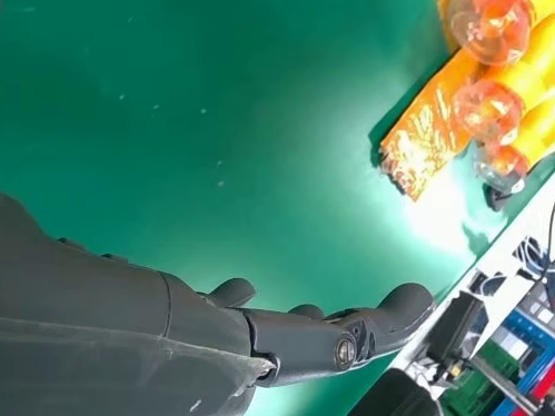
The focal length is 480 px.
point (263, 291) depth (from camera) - 0.420 m
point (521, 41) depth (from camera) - 0.315 m
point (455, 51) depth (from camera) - 0.400 m
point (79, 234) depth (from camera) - 0.275 m
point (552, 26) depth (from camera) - 0.362 m
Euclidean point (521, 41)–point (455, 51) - 0.088 m
